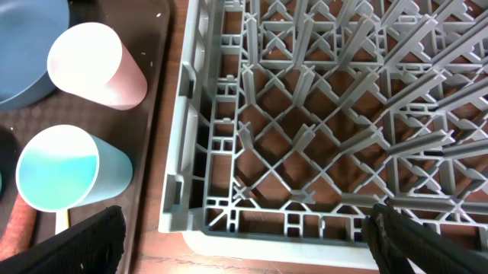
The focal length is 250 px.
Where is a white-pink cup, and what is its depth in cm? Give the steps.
Position in the image: (94, 71)
Edge pixels: (88, 99), (113, 30)
Span in the image = sqrt((113 - 88)^2 + (99 - 30)^2) = 73 px
Real span ≈ 7.4 cm
Distance = focal length * real span / span in the image = 250 * 7.4 / 73 = 25.3 cm
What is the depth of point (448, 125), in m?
0.269
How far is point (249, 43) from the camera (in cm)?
25.8
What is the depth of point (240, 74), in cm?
29.9
